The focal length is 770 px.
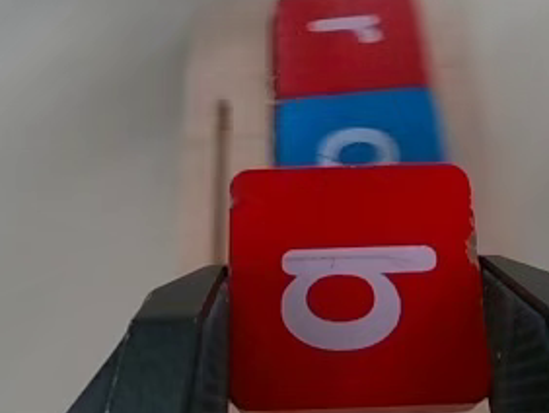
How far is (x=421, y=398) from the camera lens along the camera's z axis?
0.091 m

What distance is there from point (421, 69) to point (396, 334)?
7.0 centimetres

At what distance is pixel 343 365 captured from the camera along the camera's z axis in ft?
0.304

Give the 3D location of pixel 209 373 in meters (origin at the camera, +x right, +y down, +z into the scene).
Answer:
(-0.006, 0.017, 0.077)

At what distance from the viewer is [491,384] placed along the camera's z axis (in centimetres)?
9.3

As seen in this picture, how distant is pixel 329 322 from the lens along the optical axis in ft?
0.307

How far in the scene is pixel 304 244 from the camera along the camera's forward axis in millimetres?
98

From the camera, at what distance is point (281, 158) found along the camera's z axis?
13.9 centimetres

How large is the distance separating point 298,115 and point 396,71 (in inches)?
0.83

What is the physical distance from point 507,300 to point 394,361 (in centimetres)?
1.5

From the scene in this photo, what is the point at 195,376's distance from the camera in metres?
0.070

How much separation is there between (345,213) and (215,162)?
2.70 inches

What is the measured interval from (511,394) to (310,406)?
0.024 m

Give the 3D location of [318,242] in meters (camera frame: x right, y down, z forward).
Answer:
(0.006, 0.005, 0.098)

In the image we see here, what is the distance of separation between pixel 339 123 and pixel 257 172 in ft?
0.109

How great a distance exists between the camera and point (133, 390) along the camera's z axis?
0.069 m

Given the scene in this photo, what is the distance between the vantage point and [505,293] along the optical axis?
8.8cm

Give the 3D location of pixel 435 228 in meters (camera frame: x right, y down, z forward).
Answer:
(0.020, 0.003, 0.097)
